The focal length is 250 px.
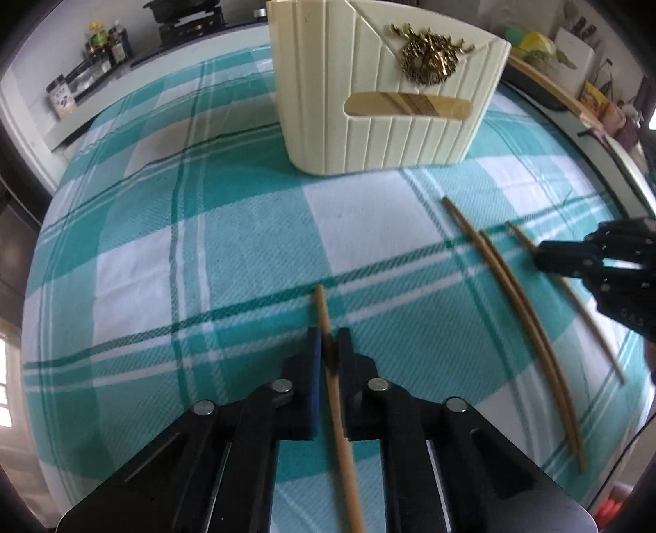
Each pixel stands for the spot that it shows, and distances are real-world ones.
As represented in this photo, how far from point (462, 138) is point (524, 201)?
0.09 metres

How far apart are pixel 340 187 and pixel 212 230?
92 mm

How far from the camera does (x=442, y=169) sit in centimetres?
18.4

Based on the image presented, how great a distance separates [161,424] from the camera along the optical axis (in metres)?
0.10

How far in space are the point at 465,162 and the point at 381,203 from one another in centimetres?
10.8

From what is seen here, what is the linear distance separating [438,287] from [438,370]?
48 millimetres

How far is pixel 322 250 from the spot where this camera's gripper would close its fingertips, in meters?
0.05

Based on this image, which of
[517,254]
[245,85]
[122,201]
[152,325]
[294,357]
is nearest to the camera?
[294,357]

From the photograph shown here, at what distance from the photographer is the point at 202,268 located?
0.465ft

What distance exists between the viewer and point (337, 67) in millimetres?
100

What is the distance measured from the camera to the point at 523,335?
0.12m

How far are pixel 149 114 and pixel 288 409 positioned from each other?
0.41 m

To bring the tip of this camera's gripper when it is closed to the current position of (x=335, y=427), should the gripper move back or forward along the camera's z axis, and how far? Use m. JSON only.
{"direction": "back", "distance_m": 0.025}

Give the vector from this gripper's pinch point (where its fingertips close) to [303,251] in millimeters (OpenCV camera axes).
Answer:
(-13, -46, 17)

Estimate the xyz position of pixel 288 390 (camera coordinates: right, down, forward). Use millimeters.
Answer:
(-12, 39, 77)

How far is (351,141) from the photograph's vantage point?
0.15 m

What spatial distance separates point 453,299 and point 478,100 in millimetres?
142

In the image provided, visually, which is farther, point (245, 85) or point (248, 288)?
point (245, 85)

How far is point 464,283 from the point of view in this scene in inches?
5.46

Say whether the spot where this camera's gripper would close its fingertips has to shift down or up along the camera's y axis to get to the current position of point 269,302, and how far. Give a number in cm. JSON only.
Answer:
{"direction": "up", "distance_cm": 1.8}

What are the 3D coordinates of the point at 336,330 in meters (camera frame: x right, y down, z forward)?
(0.006, 0.030, 0.127)

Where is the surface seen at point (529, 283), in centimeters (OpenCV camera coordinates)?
(14.6, 0.9, 13.9)

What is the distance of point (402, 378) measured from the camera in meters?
0.12

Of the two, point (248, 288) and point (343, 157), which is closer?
point (248, 288)

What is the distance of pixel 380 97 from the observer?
122mm

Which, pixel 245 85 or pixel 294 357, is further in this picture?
pixel 245 85

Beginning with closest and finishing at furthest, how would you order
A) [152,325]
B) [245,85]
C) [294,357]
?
[294,357]
[152,325]
[245,85]
